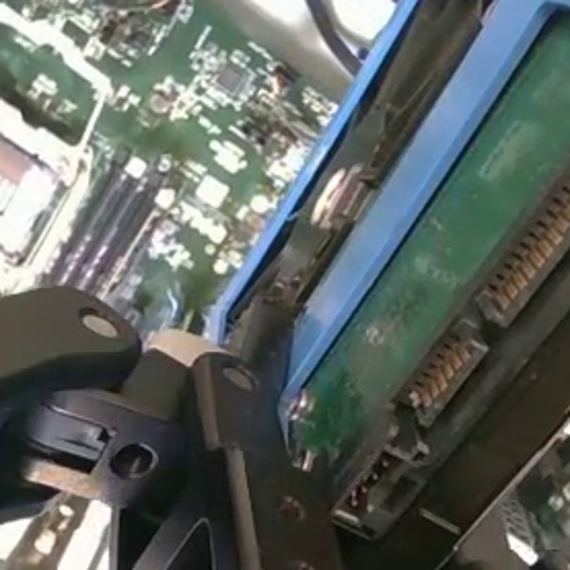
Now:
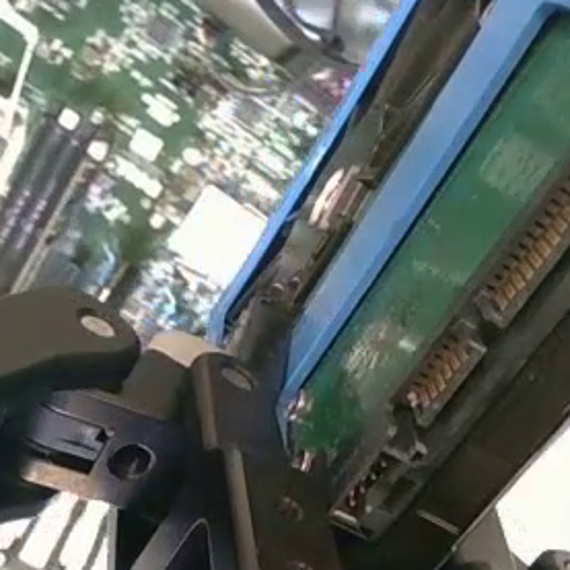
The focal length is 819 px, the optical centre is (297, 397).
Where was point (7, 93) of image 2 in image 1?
[73, 141]
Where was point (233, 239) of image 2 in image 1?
hidden
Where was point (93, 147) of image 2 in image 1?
[161, 195]
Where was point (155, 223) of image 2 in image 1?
[219, 269]
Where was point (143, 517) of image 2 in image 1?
on the gripper
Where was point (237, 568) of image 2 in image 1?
on the gripper
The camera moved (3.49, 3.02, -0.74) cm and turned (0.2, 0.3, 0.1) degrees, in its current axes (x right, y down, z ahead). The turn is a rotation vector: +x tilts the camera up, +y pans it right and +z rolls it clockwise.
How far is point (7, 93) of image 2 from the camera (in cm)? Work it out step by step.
Match in image 1: (73, 141)
Lens distortion: small
Corrected for the turn = (73, 141) rotated by (-0.2, -0.3, -0.1) degrees = (68, 144)
Shift in x = 68 - 7 = 61 px
Pixels from centre = 68 - 297 = -229 px
Depth = (focal length × move right - pixels from centre × move ahead) / shift = (819 × 3.49 - (-229) × (-0.74)) / 61 = (2858.31 - 169.46) / 61 = 2688.85 / 61 = 44.1 cm
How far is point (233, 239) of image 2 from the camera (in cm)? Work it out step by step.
Match in image 1: hidden, so can't triangulate
Estimated depth ≈ 46.8 cm
